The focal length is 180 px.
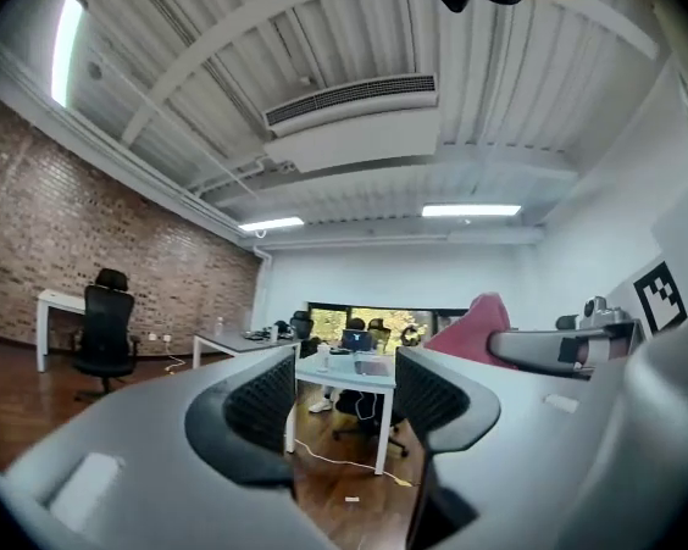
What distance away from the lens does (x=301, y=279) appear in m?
3.819

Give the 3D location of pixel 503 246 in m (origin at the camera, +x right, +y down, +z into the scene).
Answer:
(2.994, -0.474, 2.783)

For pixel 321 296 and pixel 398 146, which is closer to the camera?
pixel 398 146

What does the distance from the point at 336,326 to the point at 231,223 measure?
9.048 feet

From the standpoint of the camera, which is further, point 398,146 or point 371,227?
point 371,227

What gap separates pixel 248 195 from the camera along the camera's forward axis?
2.284 metres

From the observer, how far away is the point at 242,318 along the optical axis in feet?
12.146

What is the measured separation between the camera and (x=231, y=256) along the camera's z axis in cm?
341.5

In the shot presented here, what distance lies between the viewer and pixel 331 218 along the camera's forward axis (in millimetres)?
3375

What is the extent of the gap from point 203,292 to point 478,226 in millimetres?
4723

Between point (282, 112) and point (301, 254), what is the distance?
2.987 metres

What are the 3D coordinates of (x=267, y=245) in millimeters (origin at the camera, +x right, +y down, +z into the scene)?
(-1533, -576, 3494)

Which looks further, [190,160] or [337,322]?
[337,322]

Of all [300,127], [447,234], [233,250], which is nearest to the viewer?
[300,127]

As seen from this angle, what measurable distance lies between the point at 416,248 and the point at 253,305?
12.353 ft

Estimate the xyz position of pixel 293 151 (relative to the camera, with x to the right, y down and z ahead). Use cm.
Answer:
(-47.9, -114.9, 146.8)

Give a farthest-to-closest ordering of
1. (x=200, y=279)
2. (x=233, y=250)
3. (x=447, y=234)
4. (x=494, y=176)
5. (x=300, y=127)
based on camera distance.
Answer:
(x=233, y=250) → (x=200, y=279) → (x=447, y=234) → (x=494, y=176) → (x=300, y=127)

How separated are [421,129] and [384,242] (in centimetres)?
180.5

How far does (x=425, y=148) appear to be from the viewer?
1.311 metres

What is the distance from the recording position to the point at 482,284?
9.309 ft

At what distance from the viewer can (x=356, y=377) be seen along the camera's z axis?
46.16 inches

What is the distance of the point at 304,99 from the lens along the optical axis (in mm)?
1012

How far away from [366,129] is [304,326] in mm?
2967
